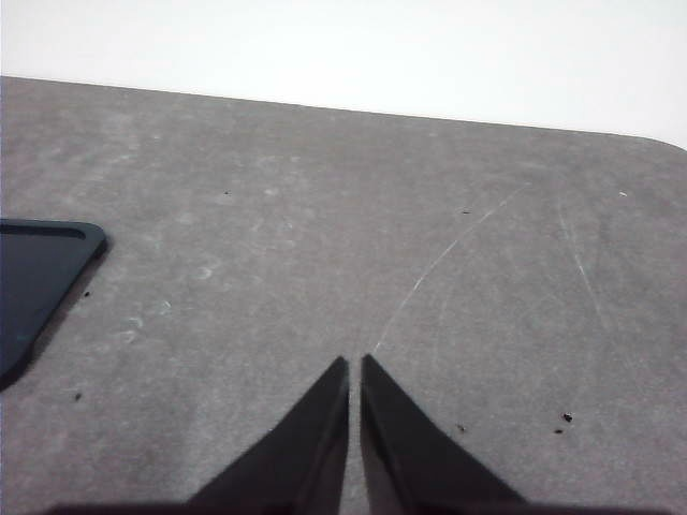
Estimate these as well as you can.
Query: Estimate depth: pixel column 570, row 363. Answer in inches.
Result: Pixel column 570, row 363 sits about 11.9in away.
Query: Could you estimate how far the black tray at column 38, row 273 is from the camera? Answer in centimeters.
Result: About 31.4cm.
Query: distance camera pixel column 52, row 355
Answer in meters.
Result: Estimated at 0.264m.
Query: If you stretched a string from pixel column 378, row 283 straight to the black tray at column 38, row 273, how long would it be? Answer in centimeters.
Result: Estimated: 22.5cm.
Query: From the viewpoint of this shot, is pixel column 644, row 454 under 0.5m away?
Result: Yep.
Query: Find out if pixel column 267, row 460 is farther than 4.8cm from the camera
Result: Yep.
